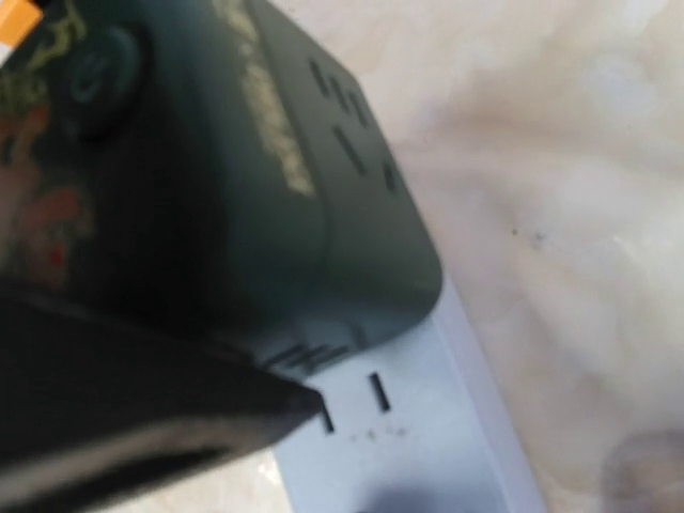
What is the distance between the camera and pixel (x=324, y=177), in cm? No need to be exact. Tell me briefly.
It's 7 centimetres away.

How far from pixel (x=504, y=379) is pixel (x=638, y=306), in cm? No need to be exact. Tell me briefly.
Roughly 3 centimetres.

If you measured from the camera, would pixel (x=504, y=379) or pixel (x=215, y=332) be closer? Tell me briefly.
That's pixel (x=215, y=332).

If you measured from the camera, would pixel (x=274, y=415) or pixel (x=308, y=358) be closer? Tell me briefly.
Closer: pixel (x=274, y=415)

